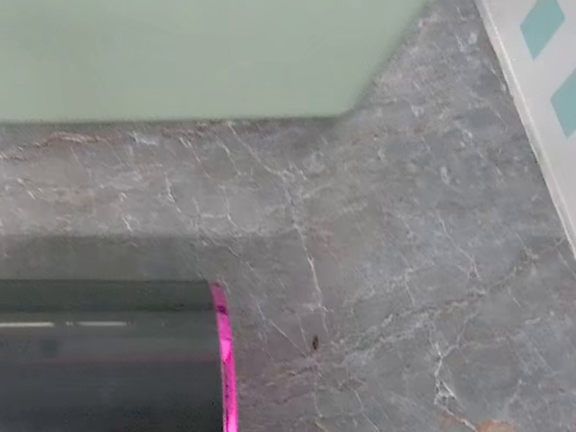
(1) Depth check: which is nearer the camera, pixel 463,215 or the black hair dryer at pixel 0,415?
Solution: the black hair dryer at pixel 0,415
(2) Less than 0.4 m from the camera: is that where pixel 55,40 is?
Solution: yes
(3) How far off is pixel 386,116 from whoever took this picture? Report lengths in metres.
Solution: 0.314 m
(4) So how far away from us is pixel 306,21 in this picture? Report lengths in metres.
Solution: 0.231 m
